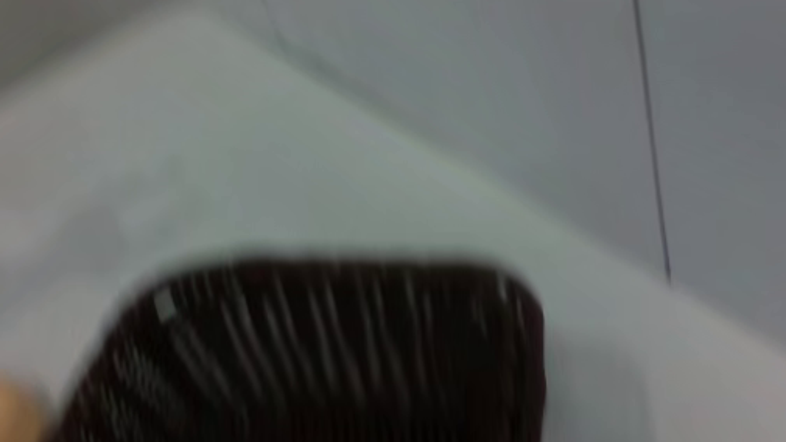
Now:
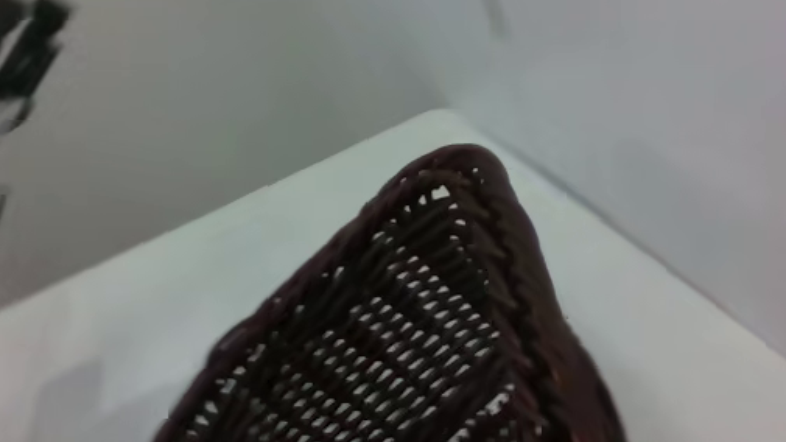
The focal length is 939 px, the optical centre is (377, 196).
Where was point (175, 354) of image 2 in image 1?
out of view
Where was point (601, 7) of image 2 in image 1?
out of view
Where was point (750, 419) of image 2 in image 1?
[482, 239]
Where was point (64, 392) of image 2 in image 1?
out of view
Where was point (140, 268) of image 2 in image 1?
out of view
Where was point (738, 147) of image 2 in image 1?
[451, 8]
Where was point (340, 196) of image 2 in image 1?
[98, 91]
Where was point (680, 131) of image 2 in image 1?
out of view
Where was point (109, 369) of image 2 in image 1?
out of view
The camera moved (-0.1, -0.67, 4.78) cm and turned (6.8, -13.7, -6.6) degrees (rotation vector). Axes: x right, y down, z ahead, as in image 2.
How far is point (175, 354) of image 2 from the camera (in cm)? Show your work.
Match in image 1: out of view, so can't triangulate
Estimated depth ≈ 70.6 cm
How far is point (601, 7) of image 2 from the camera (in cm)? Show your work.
Match in image 1: out of view, so can't triangulate
Estimated depth ≈ 50.1 cm
